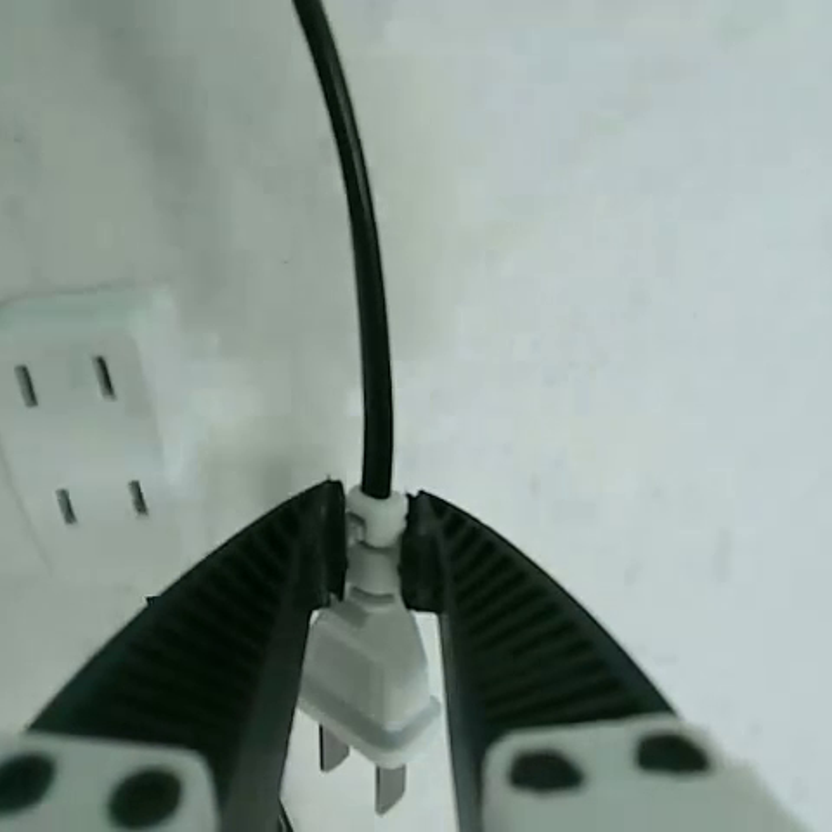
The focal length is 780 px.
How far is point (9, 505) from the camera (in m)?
0.152
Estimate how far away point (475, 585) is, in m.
0.108
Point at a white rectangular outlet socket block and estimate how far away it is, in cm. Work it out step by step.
Pixel: (73, 434)
Opposite edges: (66, 294), (116, 581)
Span in pixels = √((116 - 66)² + (581 - 294)²) = 291 px
Physical span ≈ 5.8 cm
Distance from the camera = focal length · physical span / span in pixels = 780 · 5.8 / 291 = 15.5 cm
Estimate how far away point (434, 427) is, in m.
0.151
